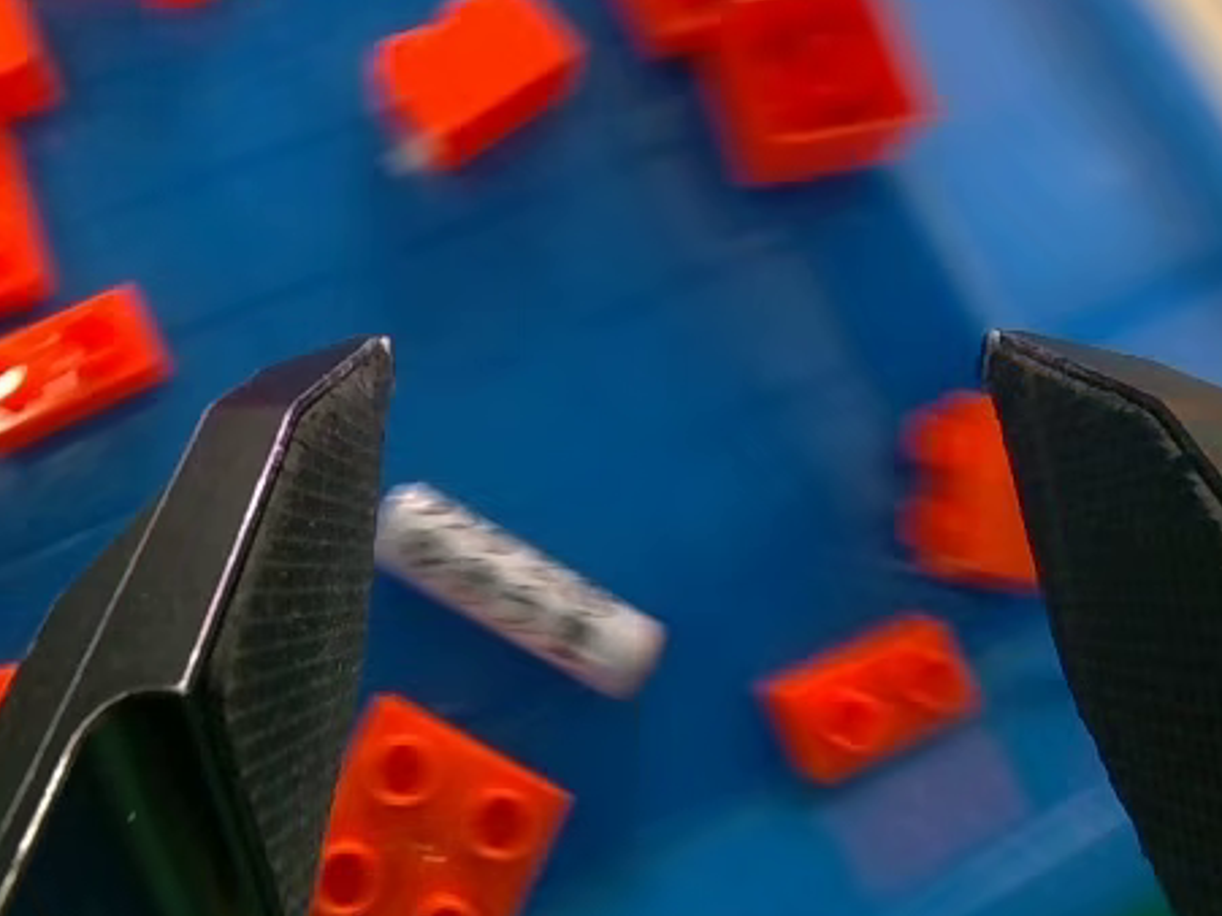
- Sweeping a ruler's edge bottom-to-top across the picture, which object does it meet first, the battery seen at (434, 543) or the orange brick seen at (862, 703)?
A. the orange brick
B. the battery
- A
- Camera's view: is leftward or rightward the way to push the battery seen at (434, 543) so it ends up touching the orange brick seen at (862, 703)?
A. rightward
B. leftward
- A
- Which would survive longer if the image were gradually cropped from the left: the orange brick seen at (862, 703) or the battery seen at (434, 543)?
A. the orange brick
B. the battery
- A
